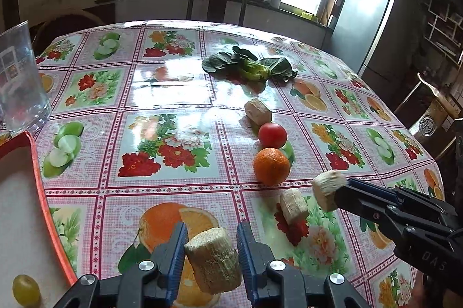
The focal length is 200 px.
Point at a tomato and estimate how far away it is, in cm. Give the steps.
Location: (272, 136)
Opposite edges: (257, 134), (287, 136)
Apparent size = √((287 - 257)² + (136 - 134)²) = 30 px
True size ≈ 3.3 cm
Depth = focal length · true size / apparent size = 200 · 3.3 / 30 = 22.0 cm
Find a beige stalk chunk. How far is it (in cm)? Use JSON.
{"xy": [215, 260], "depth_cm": 10.4}
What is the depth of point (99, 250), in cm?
13.4
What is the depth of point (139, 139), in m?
0.205
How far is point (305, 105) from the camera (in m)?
0.300
